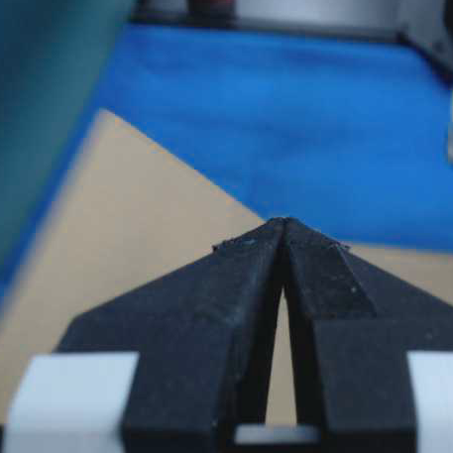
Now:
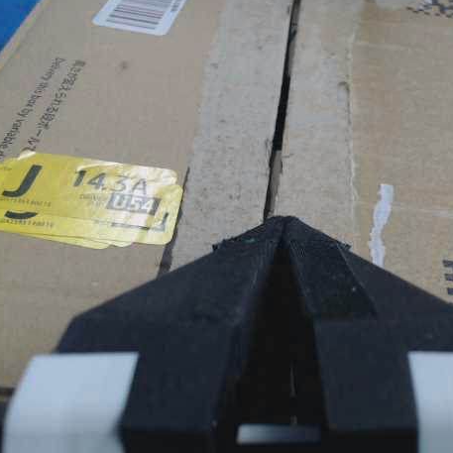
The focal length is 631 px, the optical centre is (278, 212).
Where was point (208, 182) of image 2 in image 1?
out of view
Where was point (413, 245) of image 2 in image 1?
out of view
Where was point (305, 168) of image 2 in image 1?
out of view
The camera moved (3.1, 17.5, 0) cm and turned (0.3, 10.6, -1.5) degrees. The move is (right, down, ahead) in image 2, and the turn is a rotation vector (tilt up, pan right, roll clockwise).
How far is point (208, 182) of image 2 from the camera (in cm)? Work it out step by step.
Match in image 1: out of view, so can't triangulate
Estimated depth: about 19.0 cm
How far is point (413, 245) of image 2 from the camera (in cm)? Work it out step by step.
Match in image 1: out of view, so can't triangulate
Estimated depth: about 18.4 cm
